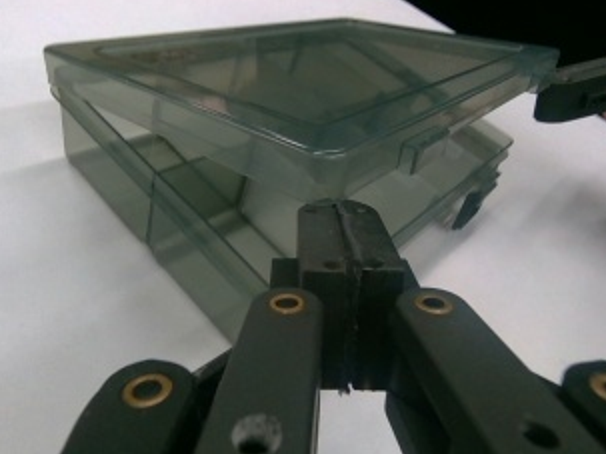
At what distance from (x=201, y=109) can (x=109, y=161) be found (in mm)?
63

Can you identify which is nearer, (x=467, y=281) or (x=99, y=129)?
(x=99, y=129)

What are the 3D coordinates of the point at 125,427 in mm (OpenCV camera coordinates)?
(-21, 24, 50)

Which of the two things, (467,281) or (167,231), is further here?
(467,281)

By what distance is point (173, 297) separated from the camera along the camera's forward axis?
0.156m

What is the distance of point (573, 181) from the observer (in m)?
0.341

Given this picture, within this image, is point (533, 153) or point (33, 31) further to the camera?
point (533, 153)

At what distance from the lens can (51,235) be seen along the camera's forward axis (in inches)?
6.16

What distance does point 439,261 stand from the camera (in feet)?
0.725

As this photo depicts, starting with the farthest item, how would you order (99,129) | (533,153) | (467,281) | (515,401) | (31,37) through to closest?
(533,153), (31,37), (467,281), (99,129), (515,401)

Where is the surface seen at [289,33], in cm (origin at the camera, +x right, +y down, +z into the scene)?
(-0.8, -10.7, 24.0)

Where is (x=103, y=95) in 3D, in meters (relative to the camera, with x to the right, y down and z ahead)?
(-0.067, -0.044, 0.142)

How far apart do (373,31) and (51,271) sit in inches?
8.89

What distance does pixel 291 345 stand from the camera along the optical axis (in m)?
0.062

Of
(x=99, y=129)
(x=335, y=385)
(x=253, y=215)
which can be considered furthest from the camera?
(x=253, y=215)

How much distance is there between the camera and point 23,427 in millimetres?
114

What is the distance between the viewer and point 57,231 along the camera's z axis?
0.521ft

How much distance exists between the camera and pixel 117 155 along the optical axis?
0.145 m

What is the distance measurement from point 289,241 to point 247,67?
0.254ft

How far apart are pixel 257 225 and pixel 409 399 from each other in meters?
0.124

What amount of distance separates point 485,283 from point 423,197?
0.215 ft

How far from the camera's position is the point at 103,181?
168mm

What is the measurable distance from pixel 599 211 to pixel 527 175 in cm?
5.7
